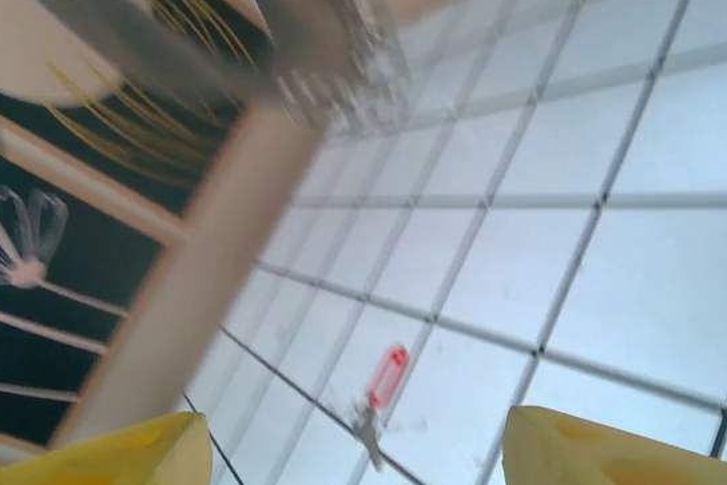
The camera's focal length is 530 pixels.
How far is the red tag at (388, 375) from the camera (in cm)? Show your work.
Real size ~ 5.2 cm
Edges: (372, 408), (403, 346)
Size in pixels = sqrt((403 - 372)**2 + (408 - 346)**2) = 69 px
Distance = focal length * real size / size in pixels = 530 * 5.2 / 69 = 39.9 cm
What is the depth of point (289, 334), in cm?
56.4
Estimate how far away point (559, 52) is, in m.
0.434
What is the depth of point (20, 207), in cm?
66.1
